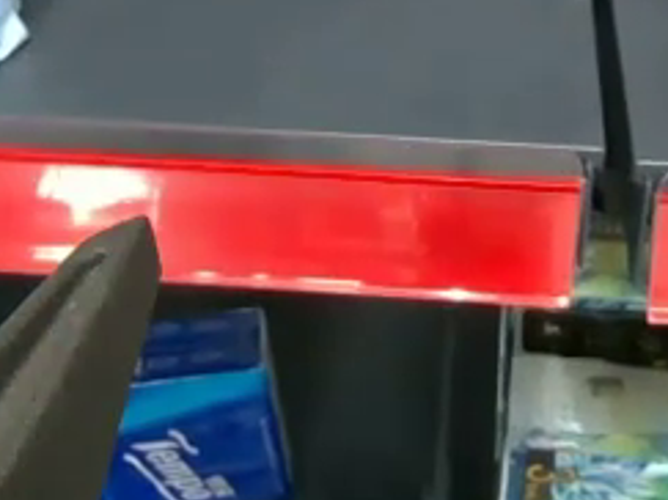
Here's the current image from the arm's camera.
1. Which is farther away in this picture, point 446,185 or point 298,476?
Point 298,476.
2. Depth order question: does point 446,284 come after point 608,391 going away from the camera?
Nope.
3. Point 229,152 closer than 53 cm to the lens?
Yep.
